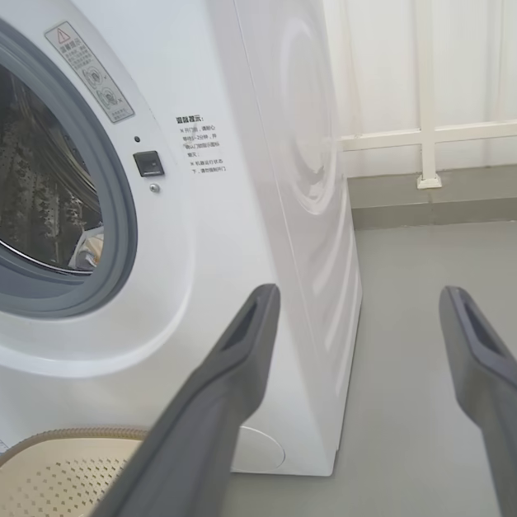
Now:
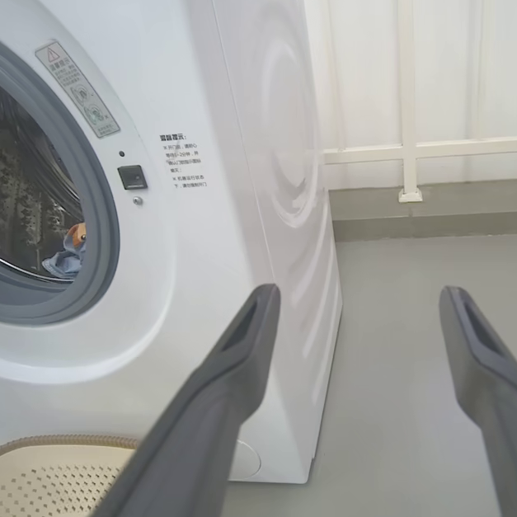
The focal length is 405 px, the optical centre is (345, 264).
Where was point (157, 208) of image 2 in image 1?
[174, 195]
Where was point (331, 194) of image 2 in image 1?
[350, 181]
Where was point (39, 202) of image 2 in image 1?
[57, 195]
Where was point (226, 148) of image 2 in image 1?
[245, 131]
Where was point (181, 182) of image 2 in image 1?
[199, 167]
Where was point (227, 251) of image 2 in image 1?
[249, 239]
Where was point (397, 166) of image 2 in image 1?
[415, 151]
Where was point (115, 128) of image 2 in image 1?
[130, 112]
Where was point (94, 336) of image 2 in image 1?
[114, 329]
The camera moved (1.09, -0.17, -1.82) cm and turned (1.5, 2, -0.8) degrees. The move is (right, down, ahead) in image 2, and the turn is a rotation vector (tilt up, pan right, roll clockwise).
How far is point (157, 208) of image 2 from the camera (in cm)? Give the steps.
In image 1: (174, 195)
Lens distortion: small
Without the rotation = (174, 195) rotated by (-1.5, -2, 0.8) degrees = (159, 202)
Parallax in y = 202 - 208 = -6 px, too small to triangulate
Depth ~ 38.3 cm
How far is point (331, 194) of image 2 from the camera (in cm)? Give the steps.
In image 1: (350, 181)
Lens distortion: small
Without the rotation = (350, 181) rotated by (-1.5, -2, 0.8) degrees = (337, 192)
Parallax in x = 337 - 331 = 6 px, too small to triangulate
Depth ~ 135.6 cm
